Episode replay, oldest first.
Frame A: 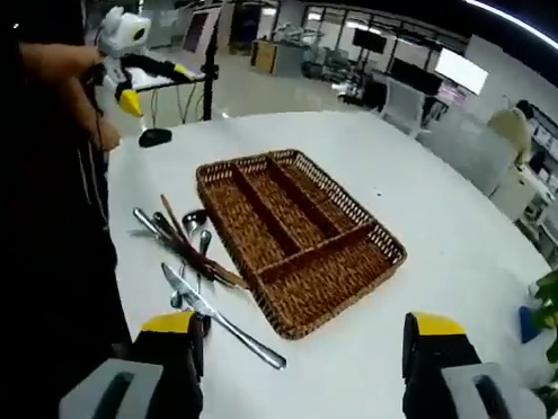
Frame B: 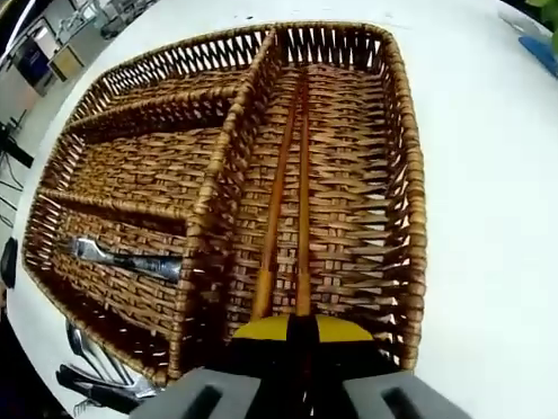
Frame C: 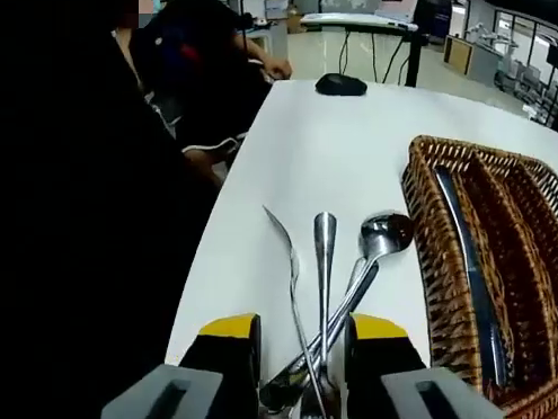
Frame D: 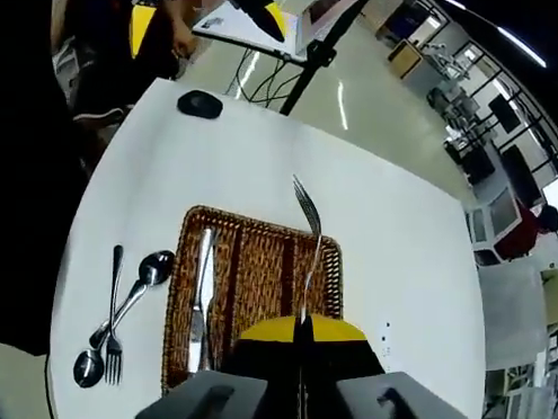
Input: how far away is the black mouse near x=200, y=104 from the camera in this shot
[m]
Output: 0.45
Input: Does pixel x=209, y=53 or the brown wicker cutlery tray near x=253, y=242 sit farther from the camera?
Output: pixel x=209, y=53
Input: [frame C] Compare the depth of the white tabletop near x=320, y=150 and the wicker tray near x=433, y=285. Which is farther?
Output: white tabletop
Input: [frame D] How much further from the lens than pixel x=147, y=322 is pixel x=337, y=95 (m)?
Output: 2.19
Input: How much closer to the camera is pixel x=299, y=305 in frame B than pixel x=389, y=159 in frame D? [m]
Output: 2.17
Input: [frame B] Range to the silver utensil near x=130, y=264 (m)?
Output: 0.15
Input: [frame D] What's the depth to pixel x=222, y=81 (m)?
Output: 1.78
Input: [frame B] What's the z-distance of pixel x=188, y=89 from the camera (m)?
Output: 0.21
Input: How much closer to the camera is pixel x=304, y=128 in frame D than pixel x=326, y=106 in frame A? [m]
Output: 3.08
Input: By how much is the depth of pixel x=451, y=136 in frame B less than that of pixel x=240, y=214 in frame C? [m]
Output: 0.08
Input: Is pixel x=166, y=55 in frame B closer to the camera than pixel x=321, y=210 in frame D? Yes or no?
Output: Yes.
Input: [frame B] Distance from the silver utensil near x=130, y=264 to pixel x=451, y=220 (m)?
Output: 0.22
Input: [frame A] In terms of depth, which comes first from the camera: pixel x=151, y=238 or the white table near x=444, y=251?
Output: pixel x=151, y=238
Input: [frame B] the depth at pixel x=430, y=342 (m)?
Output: 0.10
